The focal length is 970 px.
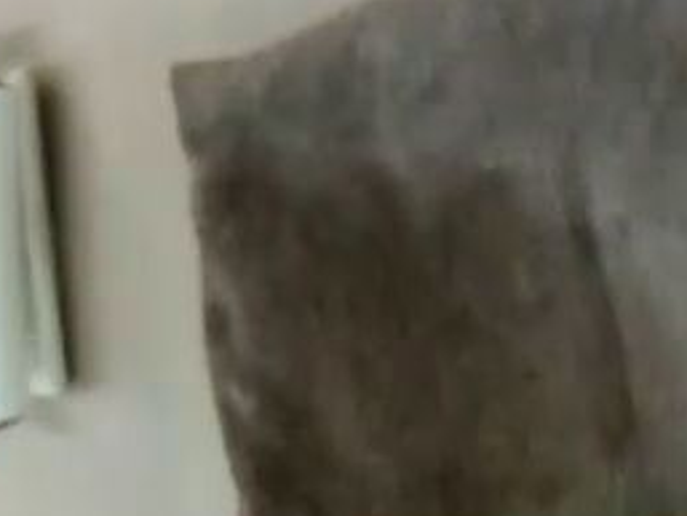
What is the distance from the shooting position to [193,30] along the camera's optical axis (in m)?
0.271

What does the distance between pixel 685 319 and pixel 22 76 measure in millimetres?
222

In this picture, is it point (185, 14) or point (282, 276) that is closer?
point (282, 276)

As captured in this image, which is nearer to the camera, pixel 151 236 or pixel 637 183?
pixel 637 183

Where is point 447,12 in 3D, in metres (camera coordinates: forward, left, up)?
(0.209, -0.022, 0.054)

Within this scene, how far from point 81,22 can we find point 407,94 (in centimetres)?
13.1

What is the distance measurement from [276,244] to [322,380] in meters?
0.036

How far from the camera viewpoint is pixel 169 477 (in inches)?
11.52

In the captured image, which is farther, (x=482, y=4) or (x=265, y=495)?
(x=265, y=495)

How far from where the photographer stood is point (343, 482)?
0.238 meters

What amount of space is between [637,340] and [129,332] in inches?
6.42

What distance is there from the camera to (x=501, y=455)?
0.697 feet

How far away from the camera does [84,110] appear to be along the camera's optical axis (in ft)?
0.980

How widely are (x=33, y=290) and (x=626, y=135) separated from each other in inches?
7.64

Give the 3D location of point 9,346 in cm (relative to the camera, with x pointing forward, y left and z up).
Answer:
(27.8, 9.9, -2.4)

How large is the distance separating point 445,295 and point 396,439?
0.123 feet

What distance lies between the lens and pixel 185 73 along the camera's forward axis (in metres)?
0.246

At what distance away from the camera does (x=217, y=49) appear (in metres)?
0.267

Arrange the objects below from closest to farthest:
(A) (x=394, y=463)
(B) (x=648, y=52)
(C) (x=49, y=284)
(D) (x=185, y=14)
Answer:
1. (B) (x=648, y=52)
2. (A) (x=394, y=463)
3. (D) (x=185, y=14)
4. (C) (x=49, y=284)

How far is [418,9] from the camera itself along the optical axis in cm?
21.2

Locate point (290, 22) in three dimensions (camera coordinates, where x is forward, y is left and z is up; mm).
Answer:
(253, 14, 62)

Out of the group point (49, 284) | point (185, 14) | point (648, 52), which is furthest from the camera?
point (49, 284)

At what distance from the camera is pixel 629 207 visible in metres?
0.192
